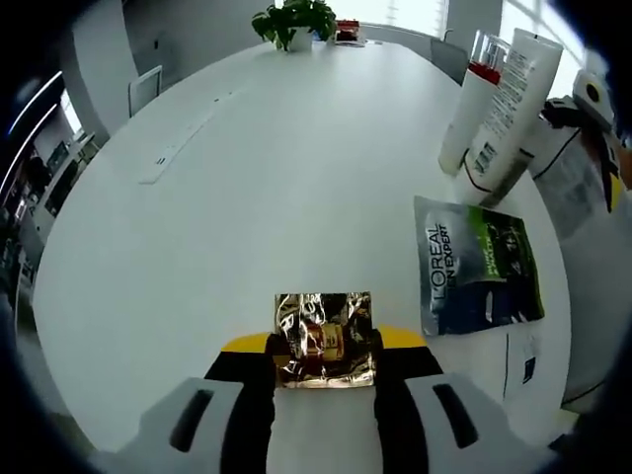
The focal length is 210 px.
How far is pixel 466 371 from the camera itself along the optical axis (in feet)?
0.318

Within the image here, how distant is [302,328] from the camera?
115 mm

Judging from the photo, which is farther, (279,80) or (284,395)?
(279,80)

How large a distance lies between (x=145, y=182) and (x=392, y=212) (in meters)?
0.311

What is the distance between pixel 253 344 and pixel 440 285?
127mm

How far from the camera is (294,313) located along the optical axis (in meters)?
0.122

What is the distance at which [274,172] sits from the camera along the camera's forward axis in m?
0.193

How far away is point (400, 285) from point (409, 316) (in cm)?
2.3

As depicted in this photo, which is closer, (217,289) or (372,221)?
(217,289)

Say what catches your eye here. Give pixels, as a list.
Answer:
- potted plant (294, 22)

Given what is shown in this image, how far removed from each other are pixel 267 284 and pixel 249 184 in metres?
0.101

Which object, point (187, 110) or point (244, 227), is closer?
point (244, 227)

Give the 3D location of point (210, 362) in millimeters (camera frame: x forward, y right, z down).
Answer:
(108, -75, 86)

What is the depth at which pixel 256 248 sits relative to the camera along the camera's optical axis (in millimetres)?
152

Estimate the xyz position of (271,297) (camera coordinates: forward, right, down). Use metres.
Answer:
(0.133, -0.034, 0.041)

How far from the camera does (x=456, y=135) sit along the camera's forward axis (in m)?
0.157

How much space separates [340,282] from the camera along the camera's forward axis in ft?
0.450

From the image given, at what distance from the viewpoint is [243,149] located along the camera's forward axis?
0.713 feet
